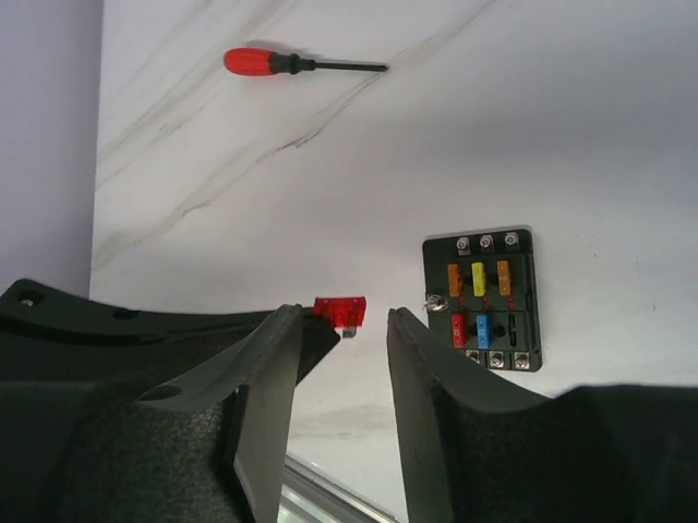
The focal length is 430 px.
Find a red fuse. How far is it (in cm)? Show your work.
Position in the image: (345, 313)
Edges: (319, 317), (363, 317)
Span in pixels = 363 − 319 = 44 px
Real span ≈ 1.6 cm
Distance = focal length × real span ÷ span in pixels = 430 × 1.6 ÷ 44 = 15.6 cm
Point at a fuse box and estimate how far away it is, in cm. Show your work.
Position in the image: (481, 305)
Edges: (426, 307), (536, 299)
Span in pixels = √((536 − 426)² + (307 − 299)²) = 110 px
Real span ≈ 7.0 cm
Distance = focal length × real span ÷ span in pixels = 430 × 7.0 ÷ 110 = 27.4 cm
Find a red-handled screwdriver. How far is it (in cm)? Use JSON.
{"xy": [245, 60], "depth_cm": 36.2}
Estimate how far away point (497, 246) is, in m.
0.259
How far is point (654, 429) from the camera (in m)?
0.032
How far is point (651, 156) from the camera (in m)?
0.216
